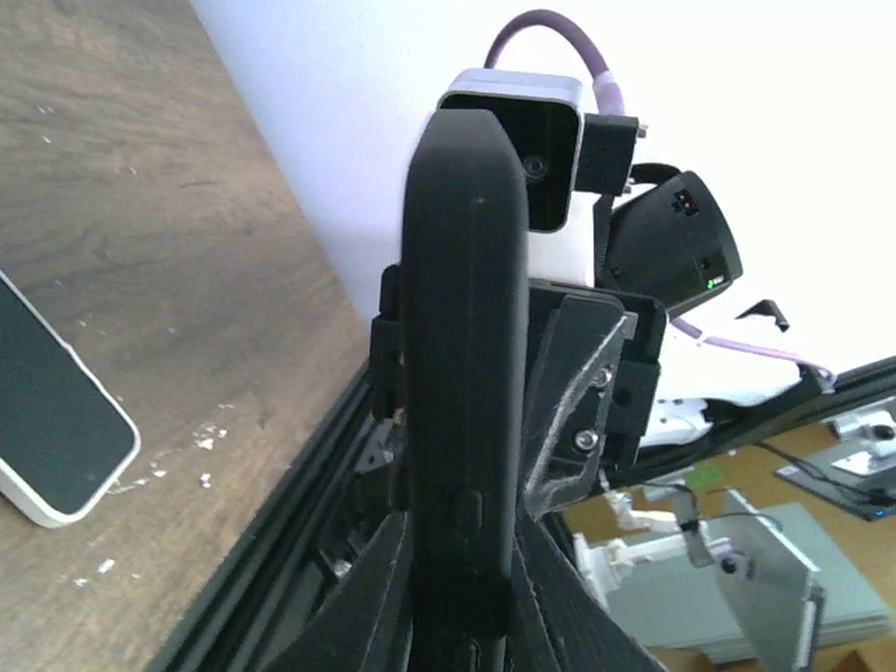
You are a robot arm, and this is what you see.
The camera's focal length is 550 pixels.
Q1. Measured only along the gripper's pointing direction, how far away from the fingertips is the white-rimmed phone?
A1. Roughly 15.8 centimeters.

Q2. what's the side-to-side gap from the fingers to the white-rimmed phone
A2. About 19.6 centimeters left, I think.

